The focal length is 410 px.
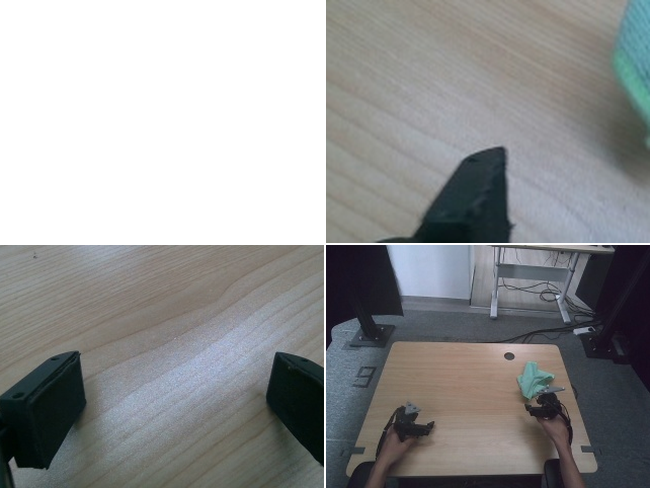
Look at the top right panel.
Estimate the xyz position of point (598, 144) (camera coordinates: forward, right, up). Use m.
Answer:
(0.157, 0.043, -0.009)

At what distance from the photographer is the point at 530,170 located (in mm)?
157

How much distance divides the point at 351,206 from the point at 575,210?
0.084 metres

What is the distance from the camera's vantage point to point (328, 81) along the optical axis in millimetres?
196

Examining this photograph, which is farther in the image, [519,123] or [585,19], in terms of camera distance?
[585,19]

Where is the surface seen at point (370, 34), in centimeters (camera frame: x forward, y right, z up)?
(20.7, -5.2, 3.9)

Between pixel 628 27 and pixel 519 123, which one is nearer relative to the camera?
pixel 628 27

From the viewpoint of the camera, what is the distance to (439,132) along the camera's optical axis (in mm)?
173

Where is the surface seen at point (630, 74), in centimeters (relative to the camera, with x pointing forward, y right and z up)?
(12.8, 4.6, 1.5)

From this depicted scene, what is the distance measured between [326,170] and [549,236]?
91mm

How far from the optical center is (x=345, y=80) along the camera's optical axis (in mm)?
195

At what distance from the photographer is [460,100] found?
179mm

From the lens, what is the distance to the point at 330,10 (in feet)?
0.720

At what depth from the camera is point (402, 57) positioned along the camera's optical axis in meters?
0.197

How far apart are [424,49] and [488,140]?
0.057 meters

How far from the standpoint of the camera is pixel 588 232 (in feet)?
0.461

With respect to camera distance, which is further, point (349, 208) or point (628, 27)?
point (349, 208)

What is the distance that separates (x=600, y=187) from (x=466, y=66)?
0.080 m

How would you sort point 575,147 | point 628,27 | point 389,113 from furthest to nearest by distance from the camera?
point 389,113 > point 575,147 > point 628,27

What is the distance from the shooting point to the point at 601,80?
17.2 centimetres

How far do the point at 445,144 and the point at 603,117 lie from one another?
65 mm

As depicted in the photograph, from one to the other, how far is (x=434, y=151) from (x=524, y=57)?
0.189ft

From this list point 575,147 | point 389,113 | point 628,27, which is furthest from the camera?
point 389,113
